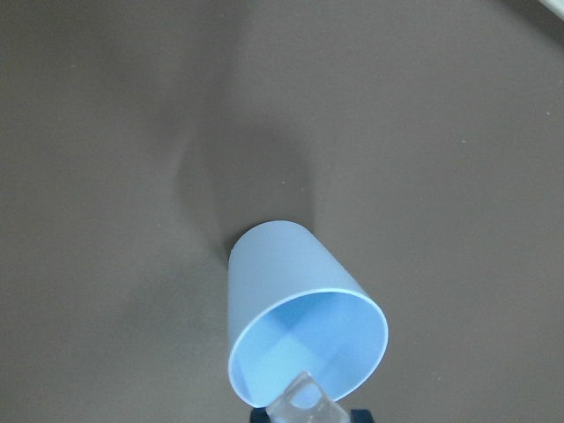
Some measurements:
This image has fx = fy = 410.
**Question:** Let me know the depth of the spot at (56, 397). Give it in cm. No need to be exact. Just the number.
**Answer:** 27

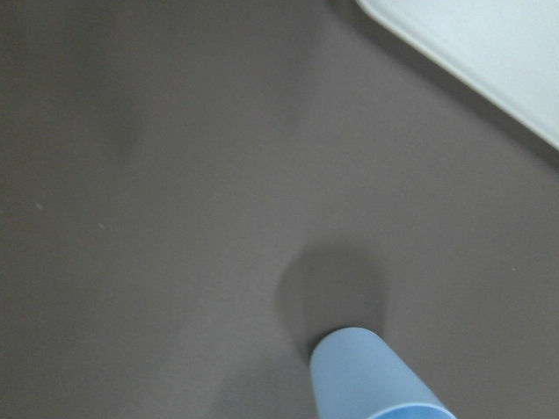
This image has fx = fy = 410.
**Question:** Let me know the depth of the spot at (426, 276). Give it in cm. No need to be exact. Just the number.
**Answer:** 28

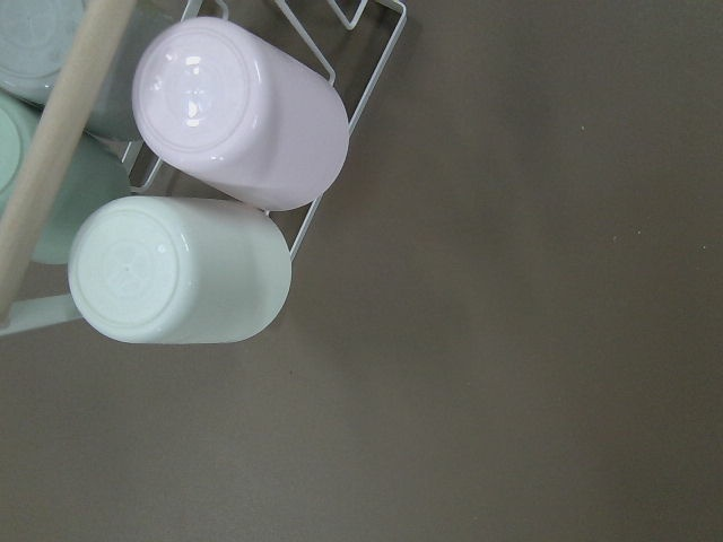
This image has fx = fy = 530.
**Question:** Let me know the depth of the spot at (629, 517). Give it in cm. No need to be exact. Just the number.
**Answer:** 35

